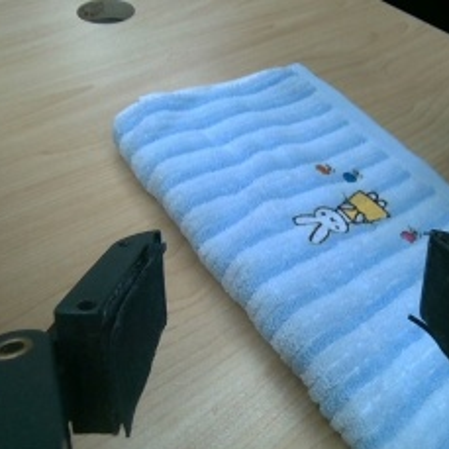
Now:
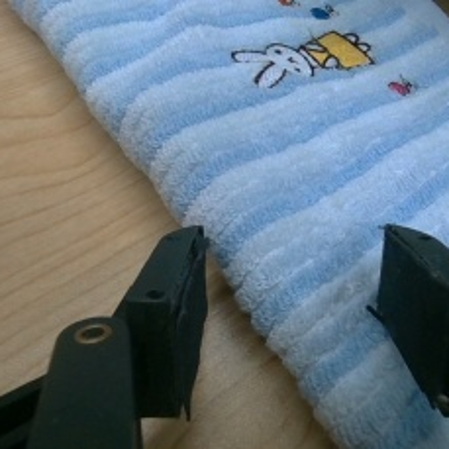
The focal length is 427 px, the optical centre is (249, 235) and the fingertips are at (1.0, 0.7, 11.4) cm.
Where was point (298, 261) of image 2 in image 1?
[349, 369]
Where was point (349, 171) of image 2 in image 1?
[377, 305]
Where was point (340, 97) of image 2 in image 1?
[367, 247]
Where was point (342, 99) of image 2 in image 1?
[369, 249]
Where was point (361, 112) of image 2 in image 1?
[382, 259]
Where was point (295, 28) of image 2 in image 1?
[333, 193]
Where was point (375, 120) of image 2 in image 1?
[392, 265]
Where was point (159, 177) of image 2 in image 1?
[254, 311]
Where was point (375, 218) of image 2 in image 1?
[397, 338]
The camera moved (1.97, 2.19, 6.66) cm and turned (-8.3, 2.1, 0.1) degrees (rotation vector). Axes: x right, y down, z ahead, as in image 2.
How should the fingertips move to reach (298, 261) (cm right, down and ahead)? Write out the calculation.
In image 1: (349, 369)
Lens distortion: small
With the camera's turn undone = (349, 369) rotated by (8.3, -2.1, -0.1) degrees = (330, 303)
Disparity in y = 303 - 261 = 42 px
Pixels from centre = 303 - 235 = 68 px
Depth = (focal length * move down - pixels from centre * move ahead) / disparity = (427 * 2.19 - 68 * 6.66) / 42 = (935.13 - 452.88) / 42 = 482.25 / 42 = 11.5 cm
Right of the camera = (x - centre x) * depth / focal length = (298 - 249) * 11.5 / 427 = 1.3 cm
Down from the camera = (y - centre y) * depth / focal length = (261 - 235) * 11.5 / 427 = 0.7 cm
From the fingertips = (right, down, depth) - fingertips = (1.3, 0.7, 11.5) - (1.0, 0.7, 11.4) = (0.3, 0.0, 0.1) cm
Between the fingers? yes
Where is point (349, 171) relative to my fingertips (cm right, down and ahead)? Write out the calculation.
In image 1: (377, 305)
Lens distortion: small
With the camera's turn undone = (377, 305) rotated by (8.3, -2.1, -0.1) degrees = (359, 242)
Disparity in y = 242 - 171 = 71 px
Pixels from centre = 242 - 235 = 7 px
Depth = (focal length * move down - pixels from centre * move ahead) / disparity = (427 * 2.19 - 7 * 6.66) / 71 = (935.13 - 46.62) / 71 = 888.51 / 71 = 12.5 cm
Right of the camera = (x - centre x) * depth / focal length = (349 - 249) * 12.5 / 427 = 2.9 cm
Down from the camera = (y - centre y) * depth / focal length = (171 - 235) * 12.5 / 427 = -1.9 cm
From the fingertips = (right, down, depth) - fingertips = (2.9, -1.9, 12.5) - (1.0, 0.7, 11.4) = (1.9, -2.6, 1.1) cm
Between the fingers? no
